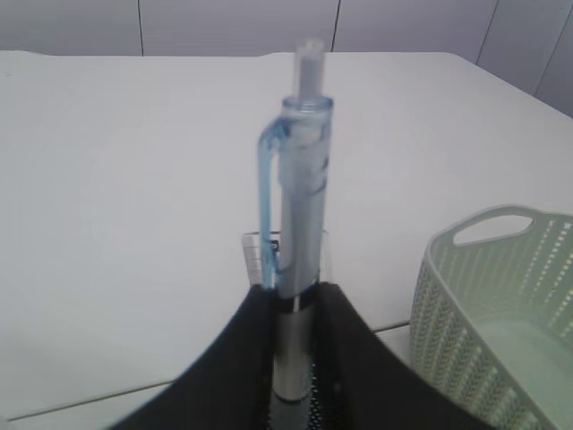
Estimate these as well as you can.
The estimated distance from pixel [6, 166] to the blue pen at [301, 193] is 418 mm.
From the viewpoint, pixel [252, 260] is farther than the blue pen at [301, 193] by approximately 255 mm.
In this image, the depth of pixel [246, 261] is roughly 355 mm.
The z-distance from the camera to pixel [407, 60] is 832 mm.
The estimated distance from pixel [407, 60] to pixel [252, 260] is 623 mm.
